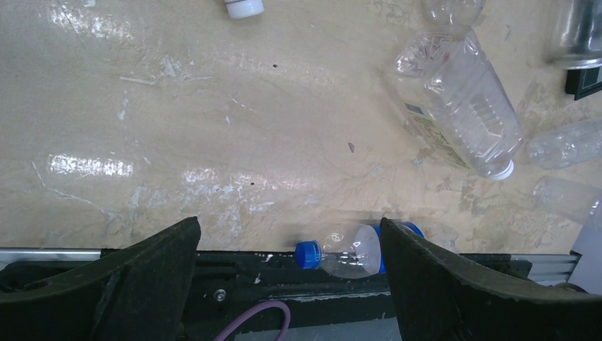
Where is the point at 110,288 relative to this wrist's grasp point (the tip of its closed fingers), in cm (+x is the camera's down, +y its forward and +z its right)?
(0.5, -7.2, -4.2)

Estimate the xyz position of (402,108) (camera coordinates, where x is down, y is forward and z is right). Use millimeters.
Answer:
(-79, 373, 118)

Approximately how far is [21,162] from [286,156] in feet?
0.737

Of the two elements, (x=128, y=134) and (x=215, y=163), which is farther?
(x=215, y=163)

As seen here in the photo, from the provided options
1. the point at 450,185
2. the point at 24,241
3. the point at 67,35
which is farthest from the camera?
the point at 450,185

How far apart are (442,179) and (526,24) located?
23.8cm

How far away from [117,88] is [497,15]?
44.6cm

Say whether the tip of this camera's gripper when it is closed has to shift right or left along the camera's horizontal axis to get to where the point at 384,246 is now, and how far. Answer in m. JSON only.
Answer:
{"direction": "right", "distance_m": 0.044}

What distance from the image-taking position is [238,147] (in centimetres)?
30.6

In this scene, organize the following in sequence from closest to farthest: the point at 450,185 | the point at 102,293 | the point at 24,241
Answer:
1. the point at 102,293
2. the point at 24,241
3. the point at 450,185

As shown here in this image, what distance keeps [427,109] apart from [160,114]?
255 mm

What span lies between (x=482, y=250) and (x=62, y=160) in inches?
24.25

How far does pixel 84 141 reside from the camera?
9.92 inches

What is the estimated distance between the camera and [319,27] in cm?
30.1

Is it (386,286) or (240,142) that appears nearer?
(240,142)

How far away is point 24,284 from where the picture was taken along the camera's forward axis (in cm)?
25.9

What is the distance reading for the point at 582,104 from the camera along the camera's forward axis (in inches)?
20.73

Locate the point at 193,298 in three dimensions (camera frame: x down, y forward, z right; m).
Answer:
(0.136, 0.331, -0.123)

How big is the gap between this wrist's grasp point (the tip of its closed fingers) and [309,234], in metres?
0.234

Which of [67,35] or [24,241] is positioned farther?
[24,241]

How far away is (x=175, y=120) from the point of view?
0.275 meters

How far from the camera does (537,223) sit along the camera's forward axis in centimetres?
59.5

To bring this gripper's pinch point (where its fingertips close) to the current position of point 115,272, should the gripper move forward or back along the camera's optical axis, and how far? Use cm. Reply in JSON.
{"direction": "back", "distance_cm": 6.8}

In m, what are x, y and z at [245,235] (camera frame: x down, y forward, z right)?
(0.070, 0.341, -0.068)

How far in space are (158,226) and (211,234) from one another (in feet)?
0.172

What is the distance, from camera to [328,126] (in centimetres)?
34.0

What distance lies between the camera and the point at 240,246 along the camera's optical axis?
0.343 metres
